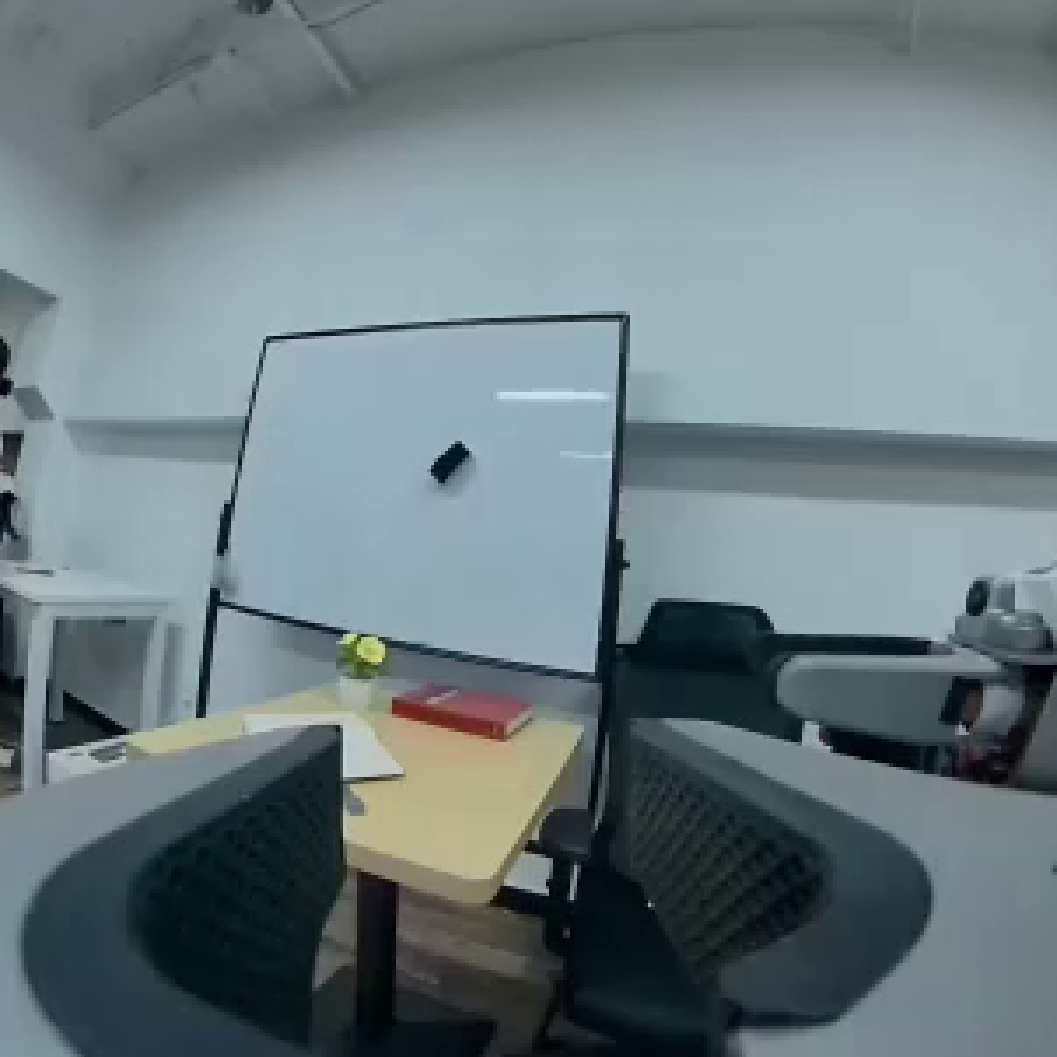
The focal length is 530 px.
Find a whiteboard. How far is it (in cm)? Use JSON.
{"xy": [484, 561], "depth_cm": 131.4}
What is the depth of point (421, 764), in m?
0.79
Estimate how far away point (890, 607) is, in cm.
124.1
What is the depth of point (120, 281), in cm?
248.6
